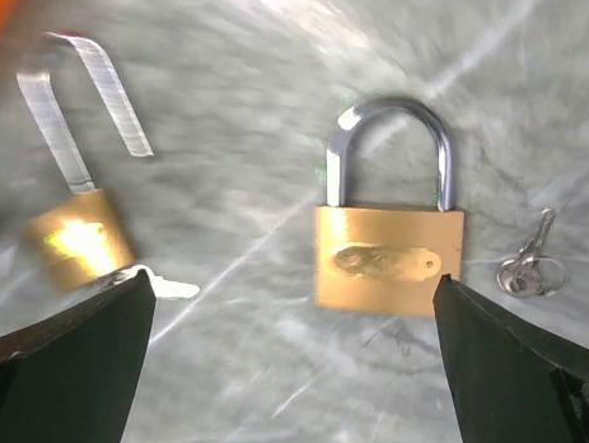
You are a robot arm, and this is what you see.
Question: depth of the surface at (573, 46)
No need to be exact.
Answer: Around 21 cm.

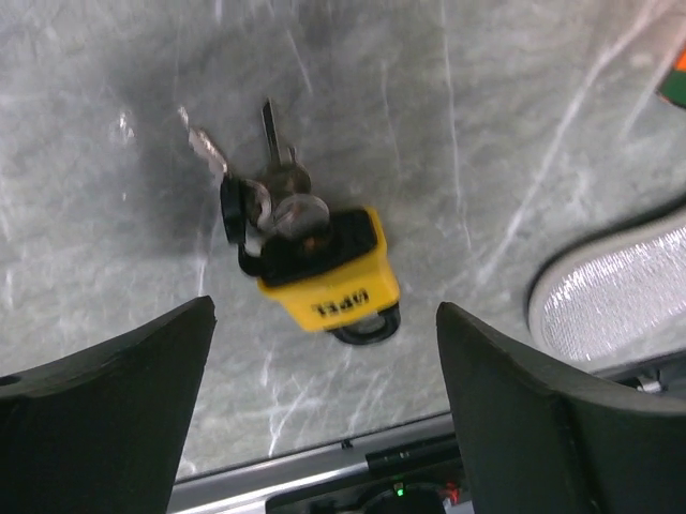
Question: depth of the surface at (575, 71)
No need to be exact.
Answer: Around 15 cm.

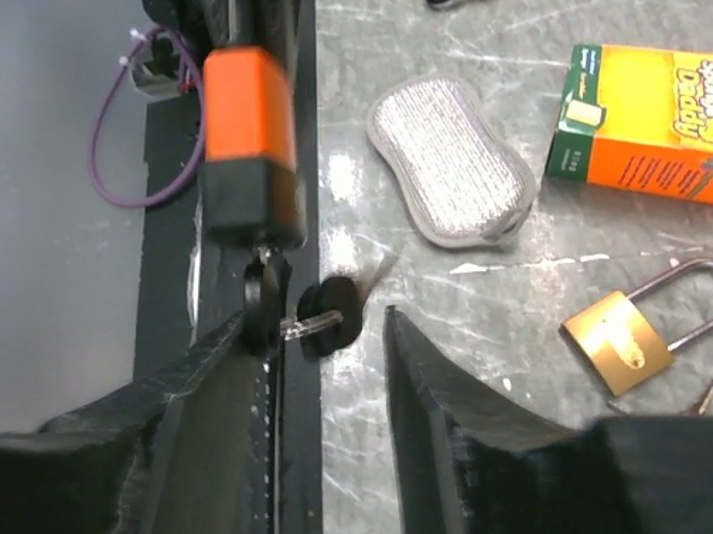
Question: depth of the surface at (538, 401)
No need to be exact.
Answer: Around 38 cm.

